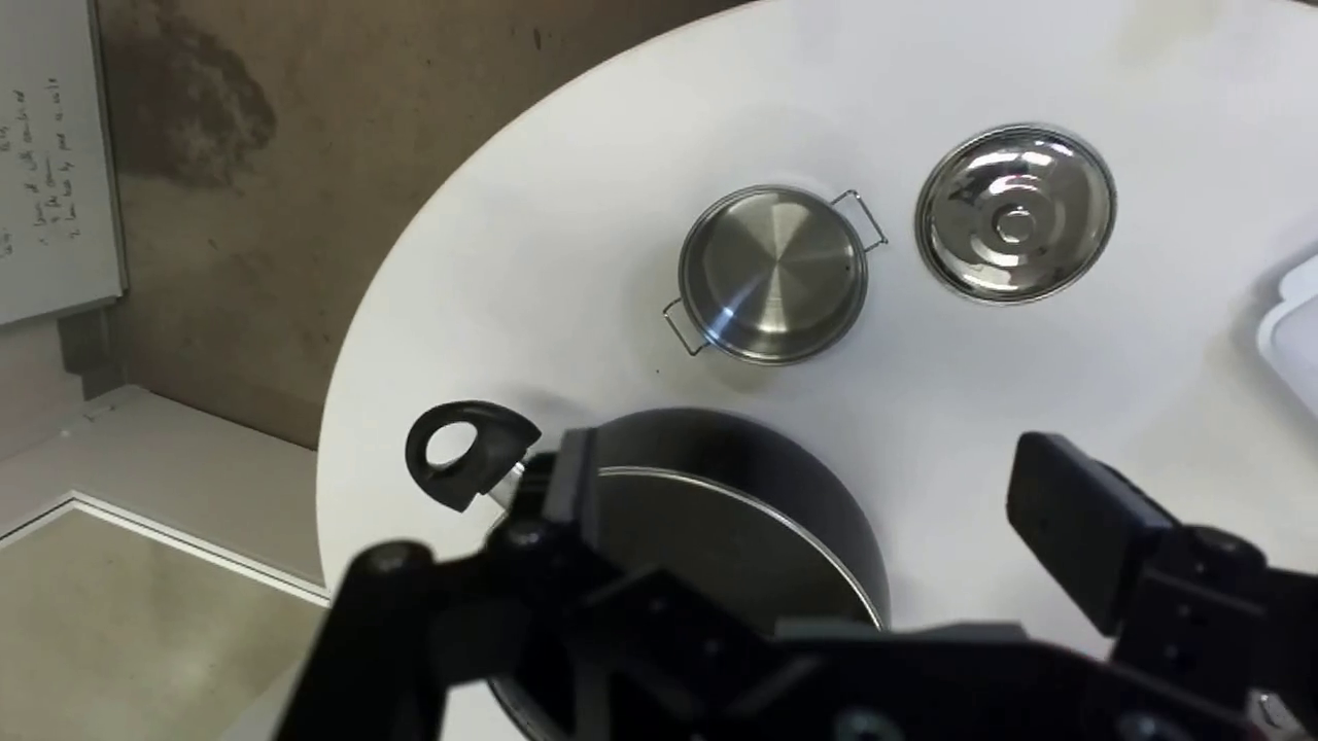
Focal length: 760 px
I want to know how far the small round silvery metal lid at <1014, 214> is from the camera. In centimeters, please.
39.6 cm

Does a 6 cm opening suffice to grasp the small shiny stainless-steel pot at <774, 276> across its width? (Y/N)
N

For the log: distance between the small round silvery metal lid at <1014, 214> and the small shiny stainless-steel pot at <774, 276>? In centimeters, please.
12.9 cm

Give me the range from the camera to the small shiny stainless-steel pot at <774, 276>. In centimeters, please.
43.8 cm

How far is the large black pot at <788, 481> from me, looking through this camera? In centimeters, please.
41.3 cm

